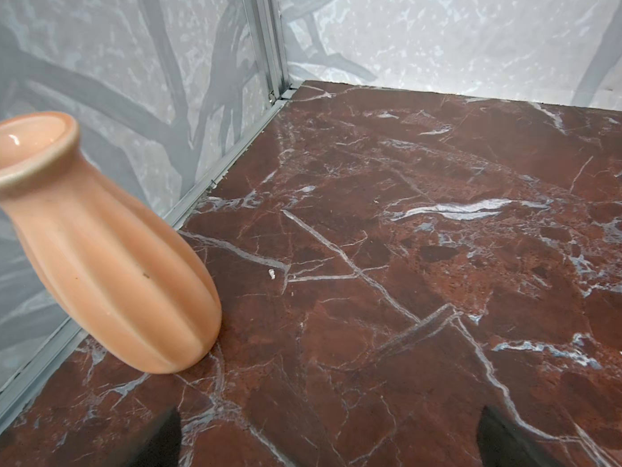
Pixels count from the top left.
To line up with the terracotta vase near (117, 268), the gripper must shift left.
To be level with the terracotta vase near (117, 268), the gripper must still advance 0.04 meters.
